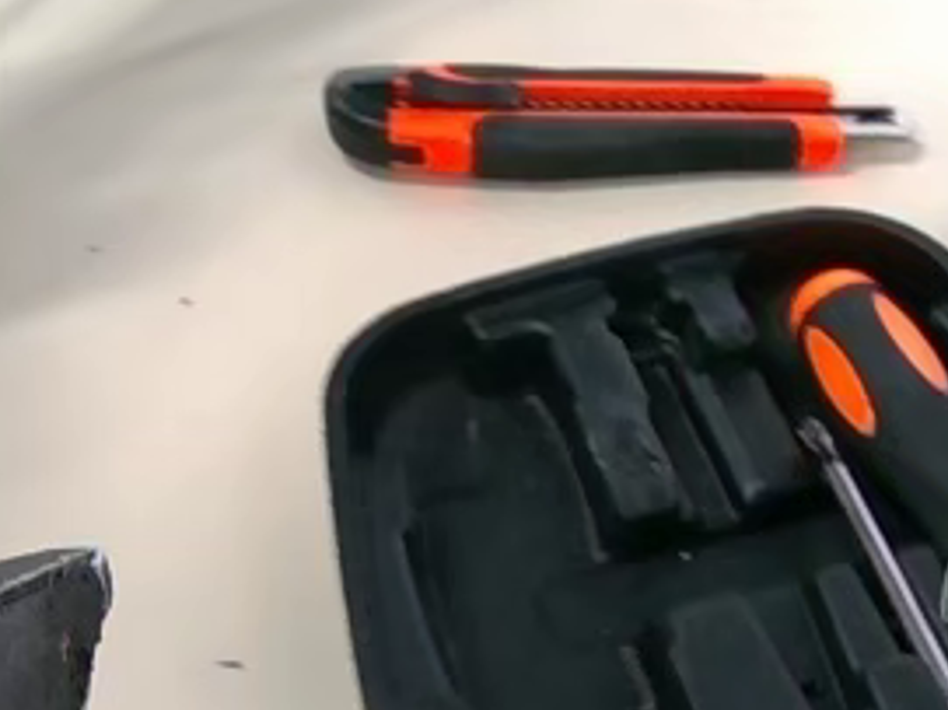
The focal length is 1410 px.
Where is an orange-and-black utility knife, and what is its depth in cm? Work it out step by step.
Pixel: (467, 117)
Edges: (330, 122), (904, 122)
Apparent size = 904 − 330 = 574 px
True size ≈ 14.9 cm
Distance = focal length × true size ÷ apparent size = 1410 × 14.9 ÷ 574 = 36.6 cm
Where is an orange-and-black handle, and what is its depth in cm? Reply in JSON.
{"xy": [900, 421], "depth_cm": 27.2}
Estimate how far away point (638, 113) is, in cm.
36.6
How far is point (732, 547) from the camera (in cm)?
27.4
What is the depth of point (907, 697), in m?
0.234
